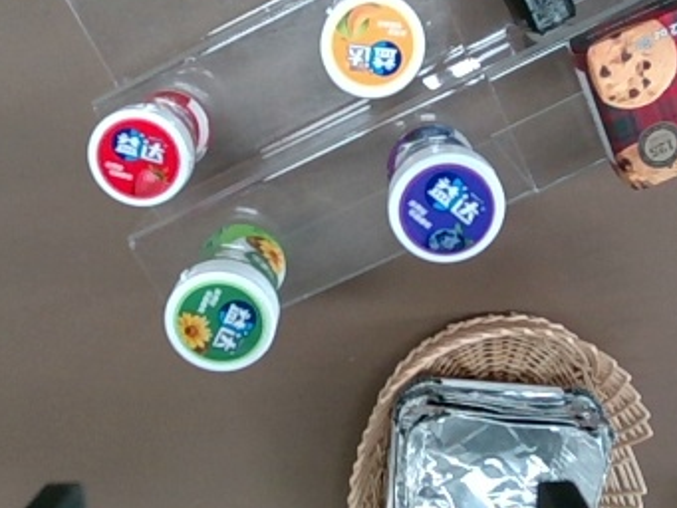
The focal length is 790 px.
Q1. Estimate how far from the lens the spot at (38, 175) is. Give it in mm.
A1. 593 millimetres

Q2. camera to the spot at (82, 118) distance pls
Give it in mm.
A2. 578 millimetres

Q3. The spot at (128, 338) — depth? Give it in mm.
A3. 632 millimetres

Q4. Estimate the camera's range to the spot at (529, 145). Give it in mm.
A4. 515 millimetres

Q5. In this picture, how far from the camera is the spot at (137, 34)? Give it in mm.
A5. 553 millimetres

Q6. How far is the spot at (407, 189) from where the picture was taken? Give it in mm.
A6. 383 millimetres

